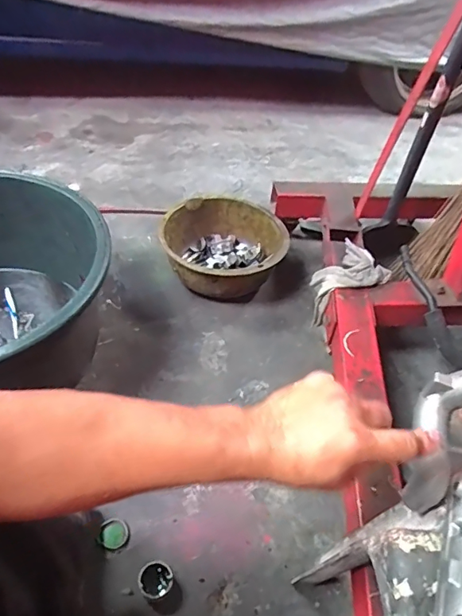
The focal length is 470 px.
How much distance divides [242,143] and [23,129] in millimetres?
807

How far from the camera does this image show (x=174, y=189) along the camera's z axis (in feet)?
5.098

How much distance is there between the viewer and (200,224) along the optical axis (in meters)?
1.321

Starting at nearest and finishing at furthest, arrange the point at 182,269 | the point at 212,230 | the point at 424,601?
the point at 424,601 → the point at 182,269 → the point at 212,230

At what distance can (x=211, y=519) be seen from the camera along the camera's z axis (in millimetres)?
812

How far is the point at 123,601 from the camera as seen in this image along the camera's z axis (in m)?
0.709

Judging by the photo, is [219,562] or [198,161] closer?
[219,562]

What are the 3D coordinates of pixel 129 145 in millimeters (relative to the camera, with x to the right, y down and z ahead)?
(-370, -591, 1770)

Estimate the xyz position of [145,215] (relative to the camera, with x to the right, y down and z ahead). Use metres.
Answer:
(-0.260, -0.283, 1.476)

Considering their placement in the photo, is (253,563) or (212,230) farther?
(212,230)

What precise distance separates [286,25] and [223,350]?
1.364 metres

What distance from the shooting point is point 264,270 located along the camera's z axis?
1.120m

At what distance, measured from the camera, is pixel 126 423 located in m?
0.322

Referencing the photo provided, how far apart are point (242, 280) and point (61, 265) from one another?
1.492ft

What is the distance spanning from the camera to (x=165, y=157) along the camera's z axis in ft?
5.552

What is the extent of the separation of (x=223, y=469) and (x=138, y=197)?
1.309 meters

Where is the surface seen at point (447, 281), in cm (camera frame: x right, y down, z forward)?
(44.3, -5.4, 96.4)

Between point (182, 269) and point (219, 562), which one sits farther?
point (182, 269)

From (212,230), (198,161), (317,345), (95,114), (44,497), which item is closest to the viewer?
(44,497)

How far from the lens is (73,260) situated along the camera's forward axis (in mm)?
1164

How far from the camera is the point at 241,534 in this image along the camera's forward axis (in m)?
0.799

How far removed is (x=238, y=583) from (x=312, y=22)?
1.861 meters

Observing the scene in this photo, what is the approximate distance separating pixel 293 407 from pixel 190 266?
804 millimetres
